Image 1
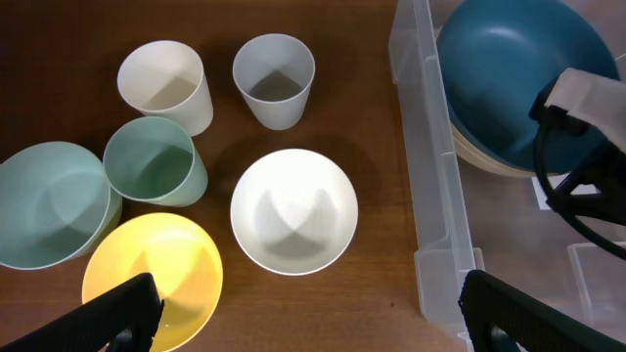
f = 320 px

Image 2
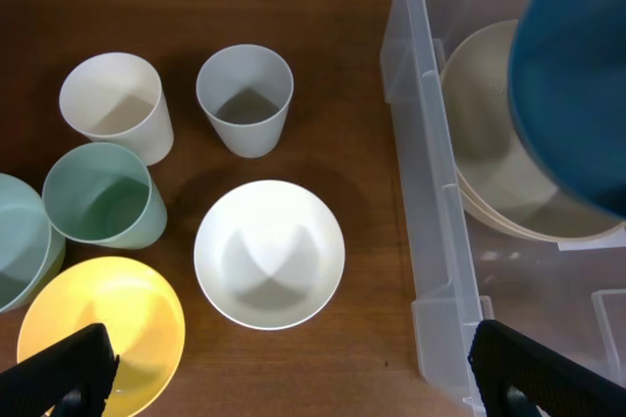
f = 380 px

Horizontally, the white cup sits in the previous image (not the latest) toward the left.
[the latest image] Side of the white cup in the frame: left.
